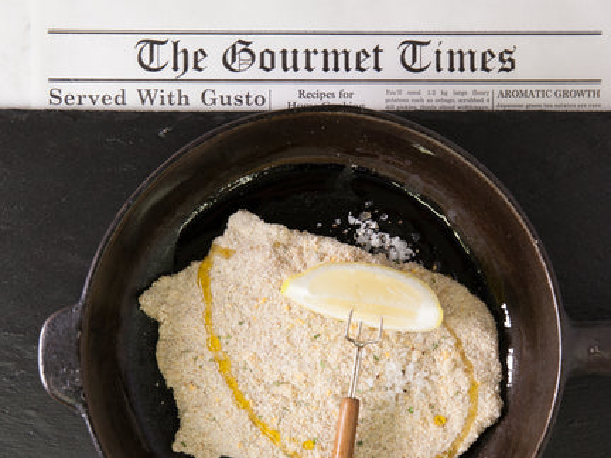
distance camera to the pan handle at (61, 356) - 22.0 inches
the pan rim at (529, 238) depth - 22.8 inches
